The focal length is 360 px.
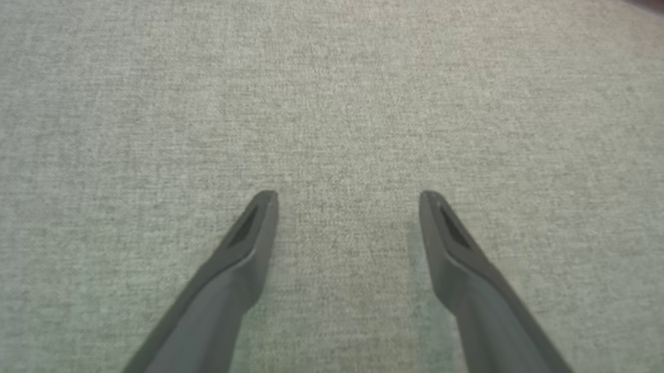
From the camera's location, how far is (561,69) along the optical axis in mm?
141

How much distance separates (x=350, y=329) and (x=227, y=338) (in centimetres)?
3.4

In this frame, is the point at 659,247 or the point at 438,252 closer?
the point at 438,252

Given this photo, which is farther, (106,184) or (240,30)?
(240,30)

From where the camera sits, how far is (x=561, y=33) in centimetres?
15.2

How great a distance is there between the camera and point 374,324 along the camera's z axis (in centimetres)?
9.5

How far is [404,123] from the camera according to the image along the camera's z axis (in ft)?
0.40

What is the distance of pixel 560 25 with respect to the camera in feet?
0.51

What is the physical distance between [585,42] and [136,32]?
18.5 centimetres

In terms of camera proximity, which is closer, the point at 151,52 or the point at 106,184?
the point at 106,184

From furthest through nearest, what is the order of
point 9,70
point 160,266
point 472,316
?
point 9,70 > point 160,266 > point 472,316

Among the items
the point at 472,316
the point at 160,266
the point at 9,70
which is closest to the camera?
the point at 472,316

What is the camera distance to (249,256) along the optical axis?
81 mm

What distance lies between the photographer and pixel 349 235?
0.10m

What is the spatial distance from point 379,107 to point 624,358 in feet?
0.35

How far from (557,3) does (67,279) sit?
0.22m

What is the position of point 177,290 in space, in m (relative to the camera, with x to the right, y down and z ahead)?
(-0.041, 0.027, 0.094)

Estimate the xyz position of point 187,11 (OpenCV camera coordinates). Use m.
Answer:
(-0.056, -0.068, 0.136)

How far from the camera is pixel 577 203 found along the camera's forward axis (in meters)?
0.12

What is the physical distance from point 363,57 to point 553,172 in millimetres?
79

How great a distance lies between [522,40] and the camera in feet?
0.48

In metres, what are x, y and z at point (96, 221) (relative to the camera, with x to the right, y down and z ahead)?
(-0.066, 0.010, 0.098)

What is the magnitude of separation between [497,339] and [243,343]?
60 mm
